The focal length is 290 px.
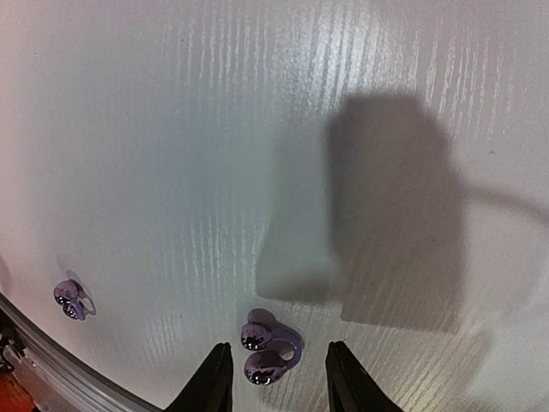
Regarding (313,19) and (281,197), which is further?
(281,197)

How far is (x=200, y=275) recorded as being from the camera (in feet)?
0.394

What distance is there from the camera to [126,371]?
176 mm

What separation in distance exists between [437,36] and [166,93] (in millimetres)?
95

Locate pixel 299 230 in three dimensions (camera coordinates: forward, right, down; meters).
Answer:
(0.101, 0.008, 0.009)

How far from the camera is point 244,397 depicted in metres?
0.144

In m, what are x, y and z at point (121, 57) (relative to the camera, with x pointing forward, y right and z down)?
(0.100, -0.064, -0.061)

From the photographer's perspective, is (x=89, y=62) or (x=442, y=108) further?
(x=89, y=62)

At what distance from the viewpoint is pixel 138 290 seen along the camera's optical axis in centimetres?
13.7

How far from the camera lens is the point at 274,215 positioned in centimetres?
10.2

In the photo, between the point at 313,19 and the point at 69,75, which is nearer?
the point at 313,19

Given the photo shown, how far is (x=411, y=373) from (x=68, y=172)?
0.197m

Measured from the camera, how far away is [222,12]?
8.4cm

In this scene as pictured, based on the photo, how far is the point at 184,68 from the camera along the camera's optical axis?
0.094 metres

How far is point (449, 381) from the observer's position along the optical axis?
0.340ft

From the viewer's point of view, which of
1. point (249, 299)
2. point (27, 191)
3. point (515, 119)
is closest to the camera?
point (515, 119)

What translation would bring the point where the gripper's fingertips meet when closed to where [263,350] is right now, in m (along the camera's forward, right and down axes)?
(0.026, -0.007, 0.012)

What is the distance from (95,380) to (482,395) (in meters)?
0.313

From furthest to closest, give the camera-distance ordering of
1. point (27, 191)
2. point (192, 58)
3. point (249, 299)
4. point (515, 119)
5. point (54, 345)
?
point (54, 345)
point (27, 191)
point (249, 299)
point (192, 58)
point (515, 119)

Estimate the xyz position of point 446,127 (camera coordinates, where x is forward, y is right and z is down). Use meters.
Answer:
(0.077, 0.052, -0.024)

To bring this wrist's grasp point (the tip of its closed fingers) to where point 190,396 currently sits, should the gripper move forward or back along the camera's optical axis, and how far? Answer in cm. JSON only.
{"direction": "back", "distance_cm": 3.2}

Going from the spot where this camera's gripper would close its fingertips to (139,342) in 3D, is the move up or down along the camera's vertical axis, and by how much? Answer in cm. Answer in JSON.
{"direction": "down", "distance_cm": 3.2}

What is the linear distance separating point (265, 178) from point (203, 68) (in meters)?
0.045

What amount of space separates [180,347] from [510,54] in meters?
0.195

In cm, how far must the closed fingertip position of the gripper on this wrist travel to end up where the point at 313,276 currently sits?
3.1

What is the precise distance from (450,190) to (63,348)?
13.30 inches

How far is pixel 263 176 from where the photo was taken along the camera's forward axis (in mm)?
98
